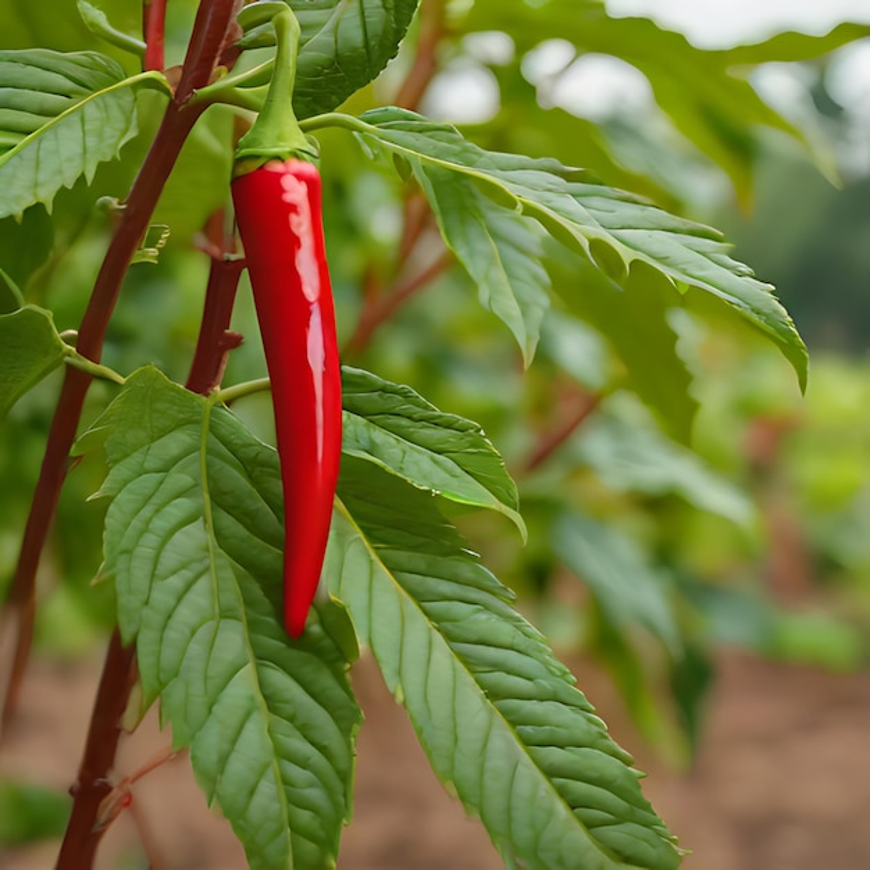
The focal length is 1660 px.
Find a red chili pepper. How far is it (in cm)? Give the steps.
Position in the image: (295, 359)
Opposite edges: (282, 163), (299, 634)
Apparent span = sqrt((299 - 282)^2 + (634 - 163)^2) = 471 px
Actual span: about 10.3 cm
Depth = focal length * actual span / apparent span = 1660 * 10.3 / 471 = 36.3 cm
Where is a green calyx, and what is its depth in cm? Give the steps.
Position in the image: (277, 107)
Opposite edges: (267, 161), (289, 7)
Apparent span = sqrt((289 - 267)^2 + (161 - 7)^2) = 156 px
Actual span: about 3.3 cm
Depth = focal length * actual span / apparent span = 1660 * 3.3 / 156 = 35.1 cm
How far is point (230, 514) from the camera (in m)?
0.38
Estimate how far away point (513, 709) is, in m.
0.37
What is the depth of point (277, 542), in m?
0.38
